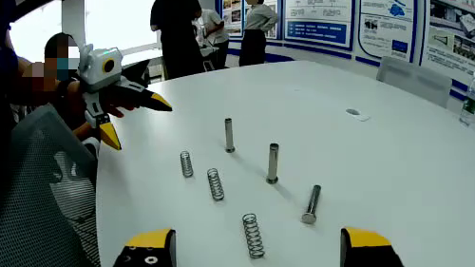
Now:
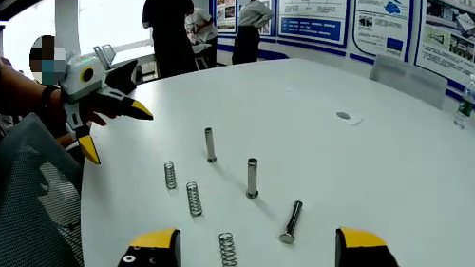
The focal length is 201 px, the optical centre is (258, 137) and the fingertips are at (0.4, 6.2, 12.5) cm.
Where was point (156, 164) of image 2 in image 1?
[172, 154]
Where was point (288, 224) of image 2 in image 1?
[308, 206]
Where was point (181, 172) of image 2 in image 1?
[198, 161]
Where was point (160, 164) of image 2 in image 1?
[175, 154]
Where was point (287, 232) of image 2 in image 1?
[308, 213]
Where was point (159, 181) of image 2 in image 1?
[175, 170]
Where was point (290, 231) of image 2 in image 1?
[311, 212]
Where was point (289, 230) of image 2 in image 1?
[310, 211]
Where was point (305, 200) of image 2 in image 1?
[322, 185]
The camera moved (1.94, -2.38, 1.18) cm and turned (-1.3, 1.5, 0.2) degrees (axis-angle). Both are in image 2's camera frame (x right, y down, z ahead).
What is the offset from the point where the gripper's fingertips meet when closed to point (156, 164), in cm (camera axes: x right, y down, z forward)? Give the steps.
Same point in image 1: (172, 154)
Lens distortion: too large to triangulate
Depth by eye ≈ 30.6 cm
Right of the camera ≈ -17.1 cm
Down from the camera ≈ 4.6 cm
Offset = (right, down, depth) - fingertips = (-17.1, 4.6, 30.6) - (0.4, 6.2, 12.5) = (-17.5, -1.6, 18.1) cm
Would the fingertips close on that exact spot? no
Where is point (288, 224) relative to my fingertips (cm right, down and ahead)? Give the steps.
Same point in image 1: (308, 206)
Lens distortion: too large to triangulate
Depth by eye ≈ 21.2 cm
Right of the camera ≈ 3.4 cm
Down from the camera ≈ 9.9 cm
Offset = (right, down, depth) - fingertips = (3.4, 9.9, 21.2) - (0.4, 6.2, 12.5) = (3.0, 3.7, 8.7) cm
Would the fingertips close on that exact spot? no
